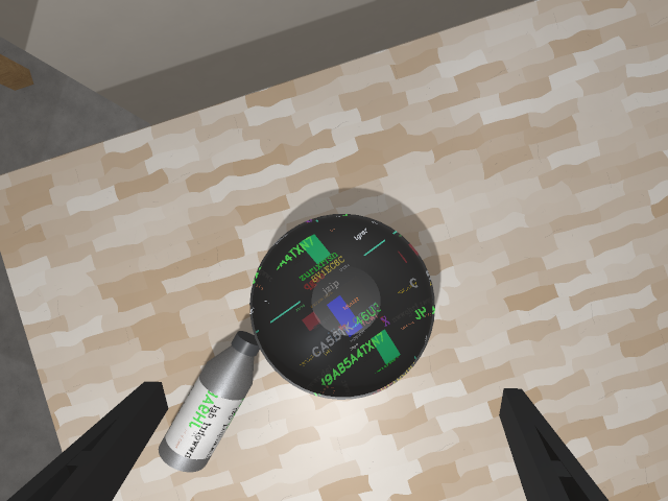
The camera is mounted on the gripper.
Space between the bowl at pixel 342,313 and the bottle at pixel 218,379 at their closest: 1.2 cm
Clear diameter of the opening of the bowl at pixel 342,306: 18.2 cm
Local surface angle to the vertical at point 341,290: 90 deg
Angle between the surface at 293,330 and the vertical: 55 deg
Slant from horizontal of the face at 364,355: 34 deg
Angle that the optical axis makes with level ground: 84 deg
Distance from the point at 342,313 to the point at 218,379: 14.4 cm
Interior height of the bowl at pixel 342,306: 5.0 cm
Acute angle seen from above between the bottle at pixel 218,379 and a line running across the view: 60 deg
